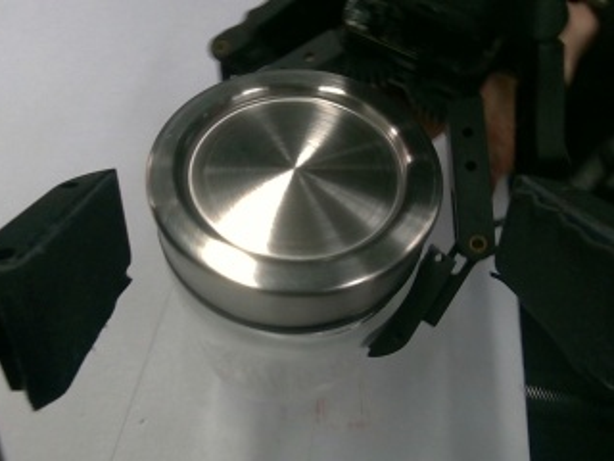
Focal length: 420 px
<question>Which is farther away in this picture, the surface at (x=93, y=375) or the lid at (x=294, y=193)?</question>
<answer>surface at (x=93, y=375)</answer>
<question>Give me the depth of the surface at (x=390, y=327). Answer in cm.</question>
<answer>14.4</answer>
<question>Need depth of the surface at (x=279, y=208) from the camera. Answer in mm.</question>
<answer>110</answer>
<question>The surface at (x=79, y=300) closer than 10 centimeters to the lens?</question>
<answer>yes</answer>
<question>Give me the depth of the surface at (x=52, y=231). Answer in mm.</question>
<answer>68</answer>
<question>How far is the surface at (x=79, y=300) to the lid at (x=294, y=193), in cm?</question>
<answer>5.9</answer>
